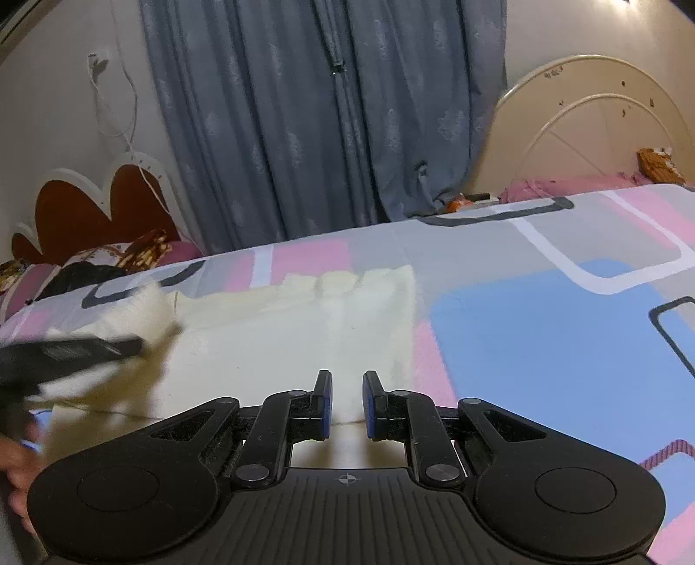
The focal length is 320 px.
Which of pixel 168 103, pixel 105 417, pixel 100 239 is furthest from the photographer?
pixel 100 239

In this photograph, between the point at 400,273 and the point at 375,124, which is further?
the point at 375,124

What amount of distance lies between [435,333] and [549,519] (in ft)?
0.734

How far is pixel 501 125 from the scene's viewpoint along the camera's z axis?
3.397ft

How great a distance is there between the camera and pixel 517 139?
1.066 m

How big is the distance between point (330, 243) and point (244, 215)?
0.902 m

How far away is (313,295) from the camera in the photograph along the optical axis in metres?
0.327

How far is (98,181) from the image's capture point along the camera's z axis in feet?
3.608

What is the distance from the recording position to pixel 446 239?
1.218ft

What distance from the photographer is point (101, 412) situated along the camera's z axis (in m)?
0.236

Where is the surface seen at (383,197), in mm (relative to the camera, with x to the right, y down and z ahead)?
(140, -386, 1156)

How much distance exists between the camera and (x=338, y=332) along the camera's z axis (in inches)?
10.94

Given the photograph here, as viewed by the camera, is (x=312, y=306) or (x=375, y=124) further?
(x=375, y=124)

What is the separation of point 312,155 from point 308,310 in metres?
0.989

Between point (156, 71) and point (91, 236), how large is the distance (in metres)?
0.858

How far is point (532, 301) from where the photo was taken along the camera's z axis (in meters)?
0.261

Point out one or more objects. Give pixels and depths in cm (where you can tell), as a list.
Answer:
- red scalloped headboard (87, 209): 114.2 cm
- cream knitted sweater (304, 330): 28.7 cm
- bedspread (543, 339): 22.6 cm
- sleeve (143, 313)

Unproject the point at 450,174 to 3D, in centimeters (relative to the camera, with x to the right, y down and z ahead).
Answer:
(37.8, -46.2, 107.2)
